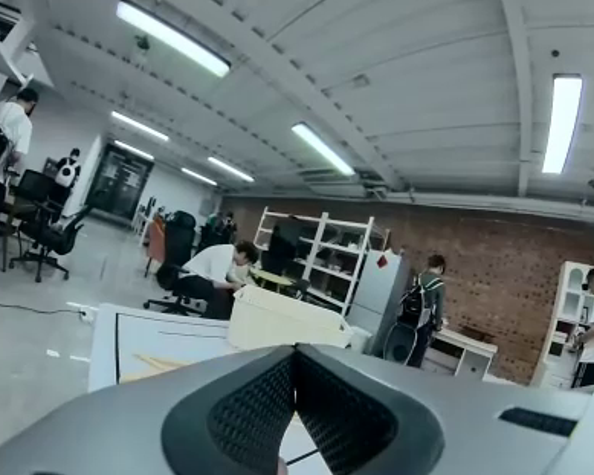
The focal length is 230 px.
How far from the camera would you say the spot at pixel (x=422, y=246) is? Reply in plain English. Close to 3.59 m.
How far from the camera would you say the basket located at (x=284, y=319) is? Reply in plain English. Close to 0.64 m.
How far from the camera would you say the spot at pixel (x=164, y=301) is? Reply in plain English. Close to 2.36 m.
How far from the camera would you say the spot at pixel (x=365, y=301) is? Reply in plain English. Close to 3.35 m.
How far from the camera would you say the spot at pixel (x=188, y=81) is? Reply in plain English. Close to 2.91 m.
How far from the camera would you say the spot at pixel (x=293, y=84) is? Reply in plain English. Close to 2.24 m.
